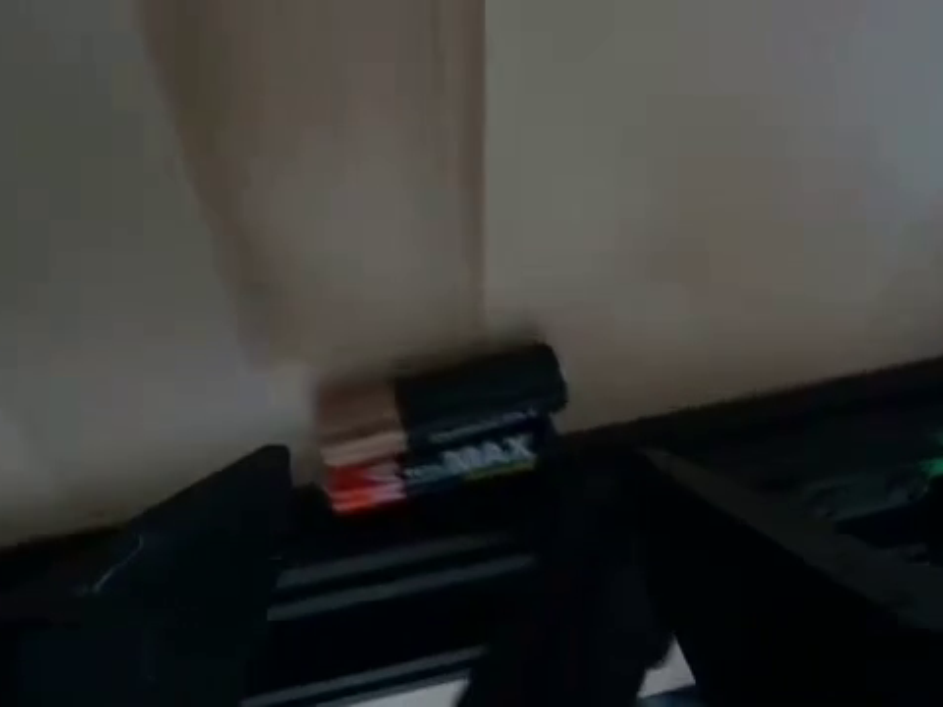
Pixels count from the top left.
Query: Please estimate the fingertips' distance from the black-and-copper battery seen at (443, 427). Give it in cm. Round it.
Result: The fingertips are 2 cm from the black-and-copper battery seen at (443, 427).
